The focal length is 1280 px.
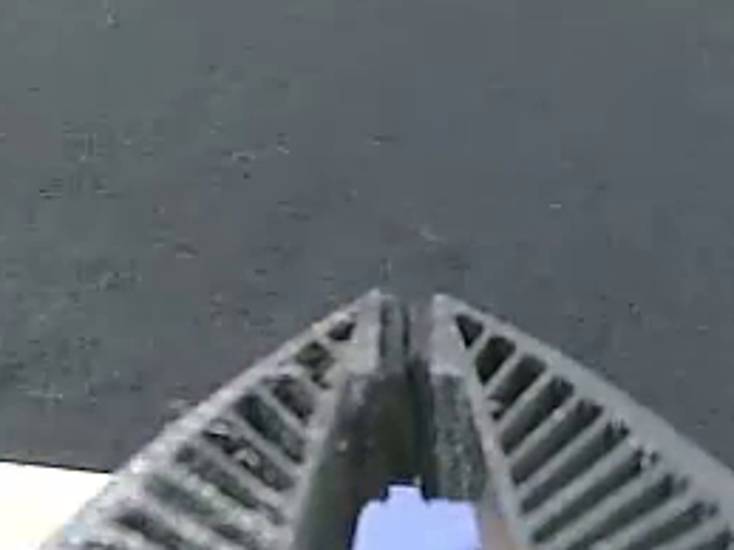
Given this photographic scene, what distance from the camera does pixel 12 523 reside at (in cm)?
25.0

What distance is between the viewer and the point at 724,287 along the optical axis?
1.023ft

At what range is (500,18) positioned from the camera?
39.5 centimetres

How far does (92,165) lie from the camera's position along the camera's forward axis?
33.0 centimetres

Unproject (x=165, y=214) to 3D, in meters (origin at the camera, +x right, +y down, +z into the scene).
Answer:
(-0.048, -0.015, 0.318)

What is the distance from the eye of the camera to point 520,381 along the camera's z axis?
0.118 meters

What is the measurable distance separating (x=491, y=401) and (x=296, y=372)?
0.059ft

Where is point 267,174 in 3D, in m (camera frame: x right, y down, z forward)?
(-0.025, -0.026, 0.331)

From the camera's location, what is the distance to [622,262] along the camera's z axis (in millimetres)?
316

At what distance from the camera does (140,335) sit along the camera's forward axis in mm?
290

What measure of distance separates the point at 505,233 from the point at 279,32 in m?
0.104

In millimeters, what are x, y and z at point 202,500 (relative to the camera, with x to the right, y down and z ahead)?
(-12, 17, 103)

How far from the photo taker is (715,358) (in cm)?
29.5

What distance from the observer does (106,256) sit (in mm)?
307

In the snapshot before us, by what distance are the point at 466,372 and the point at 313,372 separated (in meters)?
0.014

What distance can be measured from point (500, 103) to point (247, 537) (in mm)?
275
